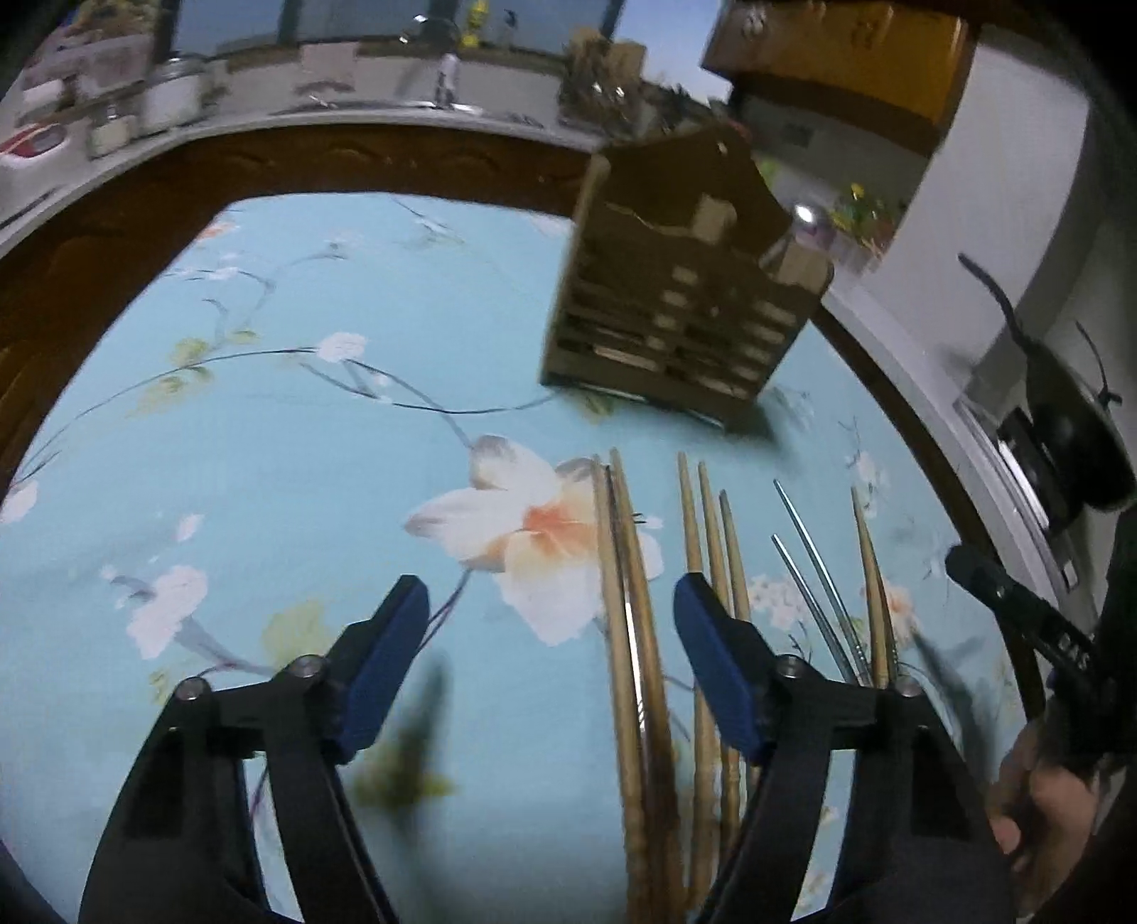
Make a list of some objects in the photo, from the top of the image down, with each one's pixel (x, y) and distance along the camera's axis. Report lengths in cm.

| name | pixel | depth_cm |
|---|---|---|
| metal chopstick | [860, 659] | 18.7 |
| wooden chopstick | [884, 665] | 18.3 |
| wooden chopstick | [661, 803] | 12.7 |

